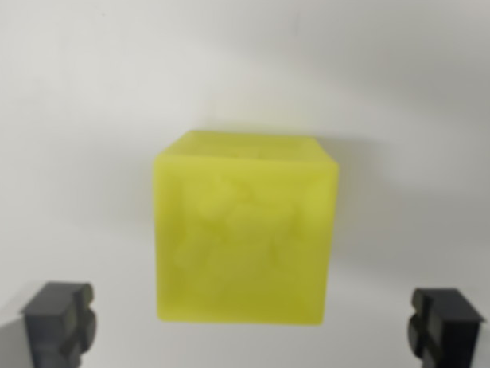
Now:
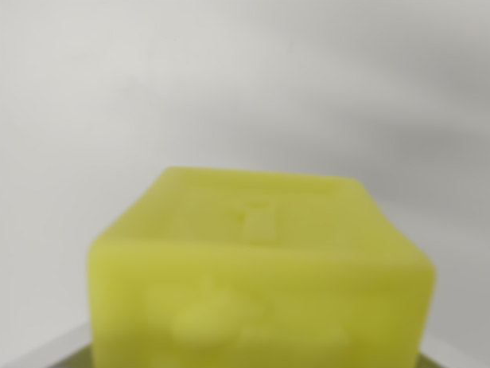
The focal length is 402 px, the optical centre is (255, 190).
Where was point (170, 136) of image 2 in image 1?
[106, 173]
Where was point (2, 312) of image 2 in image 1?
out of view
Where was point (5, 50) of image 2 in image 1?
out of view
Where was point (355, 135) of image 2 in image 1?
[403, 166]
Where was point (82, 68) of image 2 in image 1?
out of view
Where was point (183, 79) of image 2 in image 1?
[121, 82]
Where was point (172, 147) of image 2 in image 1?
[110, 191]
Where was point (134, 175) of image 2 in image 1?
[53, 234]
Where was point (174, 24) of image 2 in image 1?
out of view
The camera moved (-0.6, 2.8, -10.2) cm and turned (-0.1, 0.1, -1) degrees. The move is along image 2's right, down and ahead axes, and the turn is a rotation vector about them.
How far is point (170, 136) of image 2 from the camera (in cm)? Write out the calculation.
Same point in image 1: (106, 173)
Lens distortion: small
Without the rotation = (106, 173) rotated by (0.1, -0.1, 1) degrees = (106, 170)
Parallax in x = 106 − 170 = -64 px
Pixels from centre = 106 − 255 = -149 px
Depth = (focal length × move right − pixels from centre × move ahead) ÷ parallax = (402 × (-0.6) − (-149) × (-10.2)) ÷ (-64) = (-241.2 − 1519.8) ÷ (-64) = -1761 ÷ (-64) = 27.5 cm
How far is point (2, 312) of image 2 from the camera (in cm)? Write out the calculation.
Same point in image 1: out of view, so can't triangulate
Depth by eye ≈ 31.6 cm
